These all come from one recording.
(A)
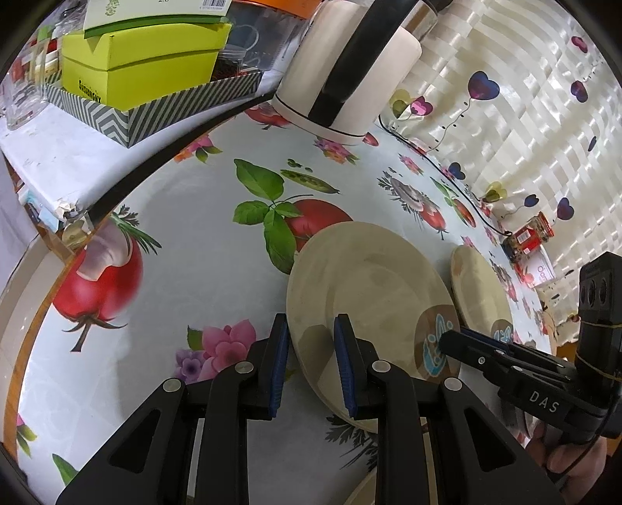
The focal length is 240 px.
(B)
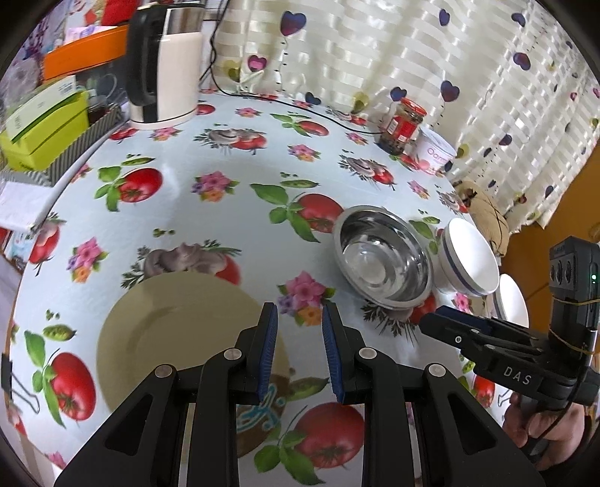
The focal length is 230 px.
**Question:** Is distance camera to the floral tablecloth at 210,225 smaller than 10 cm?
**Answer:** No.

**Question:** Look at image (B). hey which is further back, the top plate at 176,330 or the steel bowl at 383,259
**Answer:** The steel bowl.

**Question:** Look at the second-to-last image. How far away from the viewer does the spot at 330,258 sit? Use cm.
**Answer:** 14.9 cm.

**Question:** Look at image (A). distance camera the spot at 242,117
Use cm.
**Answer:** 22.1 cm.

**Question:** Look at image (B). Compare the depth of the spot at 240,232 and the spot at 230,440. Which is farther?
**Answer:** The spot at 240,232.

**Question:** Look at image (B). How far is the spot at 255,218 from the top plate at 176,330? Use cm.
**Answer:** 14.9 cm.

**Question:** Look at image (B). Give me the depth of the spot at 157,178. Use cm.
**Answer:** 25.1 cm.

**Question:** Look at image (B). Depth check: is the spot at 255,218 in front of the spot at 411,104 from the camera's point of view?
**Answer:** Yes.

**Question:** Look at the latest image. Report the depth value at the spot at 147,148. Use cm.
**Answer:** 27.8 cm.

